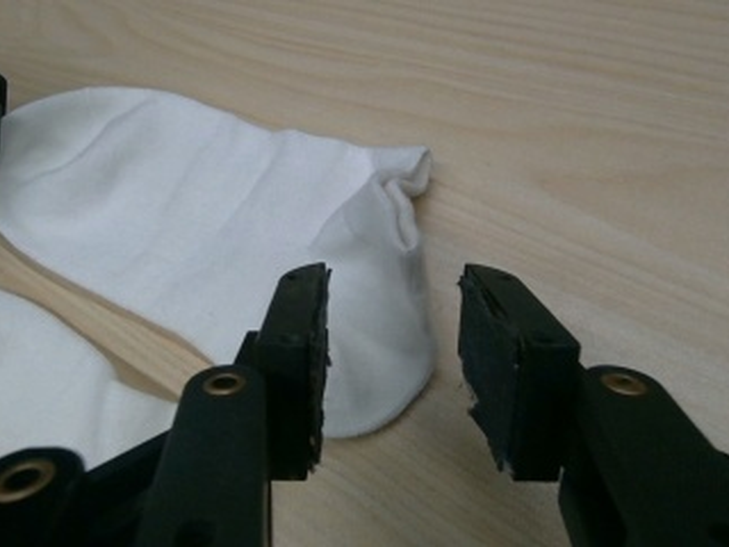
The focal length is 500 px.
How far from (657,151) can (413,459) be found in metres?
0.116

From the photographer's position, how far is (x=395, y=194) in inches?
5.80

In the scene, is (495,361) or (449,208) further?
(449,208)

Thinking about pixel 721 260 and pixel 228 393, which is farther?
pixel 721 260

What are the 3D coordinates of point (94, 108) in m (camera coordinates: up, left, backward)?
(0.069, 0.113, -0.204)

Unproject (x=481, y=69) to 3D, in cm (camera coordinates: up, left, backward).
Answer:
(7.4, -4.2, -18.0)

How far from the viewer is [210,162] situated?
7.11 inches

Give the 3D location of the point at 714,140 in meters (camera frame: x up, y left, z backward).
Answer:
(0.040, -0.104, -0.149)

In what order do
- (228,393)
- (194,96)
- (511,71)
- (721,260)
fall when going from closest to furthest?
(228,393) → (721,260) → (511,71) → (194,96)

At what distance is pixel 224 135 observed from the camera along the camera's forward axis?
0.186 metres

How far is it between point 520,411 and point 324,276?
0.137ft

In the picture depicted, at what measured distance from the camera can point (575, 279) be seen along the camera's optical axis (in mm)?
135

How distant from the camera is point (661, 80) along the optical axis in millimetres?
163

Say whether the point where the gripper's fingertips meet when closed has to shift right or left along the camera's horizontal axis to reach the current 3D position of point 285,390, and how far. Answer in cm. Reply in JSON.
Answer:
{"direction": "left", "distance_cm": 1.7}

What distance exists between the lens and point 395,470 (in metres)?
0.120

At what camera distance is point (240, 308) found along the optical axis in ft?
0.488

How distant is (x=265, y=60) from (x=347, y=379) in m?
0.142

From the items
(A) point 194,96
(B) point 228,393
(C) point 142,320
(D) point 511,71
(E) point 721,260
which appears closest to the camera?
(B) point 228,393

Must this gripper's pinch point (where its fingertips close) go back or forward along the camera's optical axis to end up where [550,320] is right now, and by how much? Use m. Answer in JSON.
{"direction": "back", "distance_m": 0.037}

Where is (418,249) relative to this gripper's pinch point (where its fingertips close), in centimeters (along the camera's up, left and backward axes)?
(1.3, -0.9, -2.6)

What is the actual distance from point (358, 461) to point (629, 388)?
0.073 meters

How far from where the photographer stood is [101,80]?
218mm

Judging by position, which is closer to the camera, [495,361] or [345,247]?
[495,361]

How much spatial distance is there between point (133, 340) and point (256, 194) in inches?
2.43

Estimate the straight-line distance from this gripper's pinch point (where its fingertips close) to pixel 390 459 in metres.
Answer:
0.040

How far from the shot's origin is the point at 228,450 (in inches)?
2.21

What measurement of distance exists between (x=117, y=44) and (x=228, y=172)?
0.369ft
